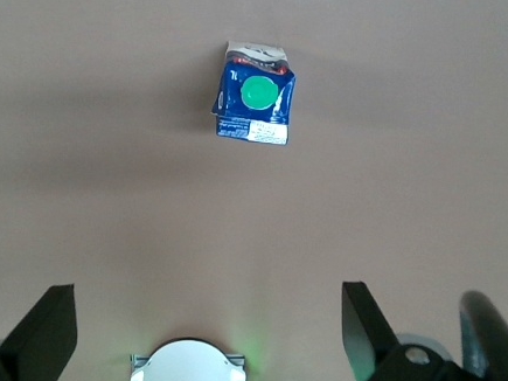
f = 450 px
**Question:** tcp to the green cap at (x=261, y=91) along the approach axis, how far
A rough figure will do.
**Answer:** ~28 centimetres

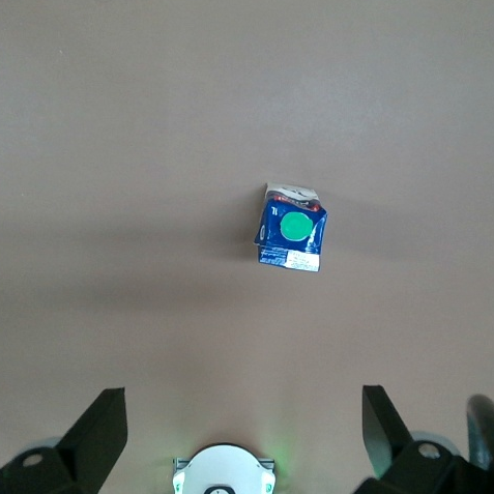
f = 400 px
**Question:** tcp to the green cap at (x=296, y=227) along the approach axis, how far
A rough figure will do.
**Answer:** ~29 centimetres

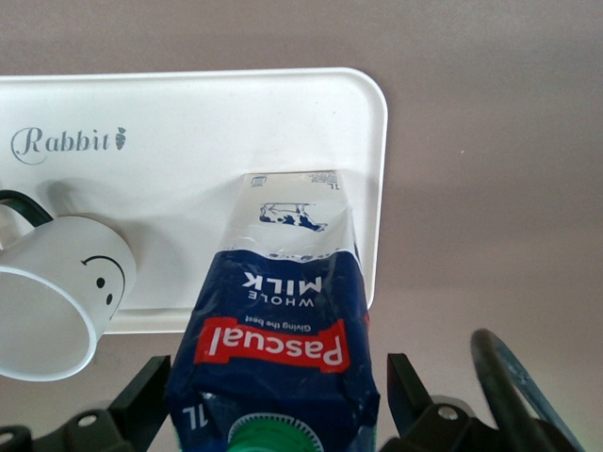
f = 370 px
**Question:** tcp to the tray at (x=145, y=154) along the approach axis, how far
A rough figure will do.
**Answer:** ~12 centimetres

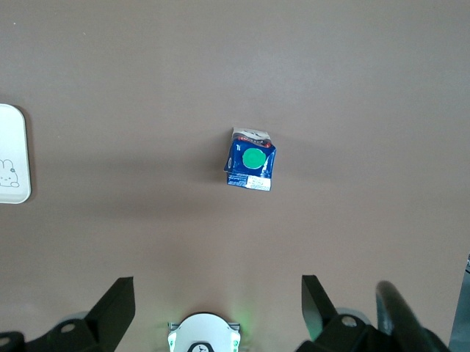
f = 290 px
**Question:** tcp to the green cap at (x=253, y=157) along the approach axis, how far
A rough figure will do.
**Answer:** ~29 centimetres

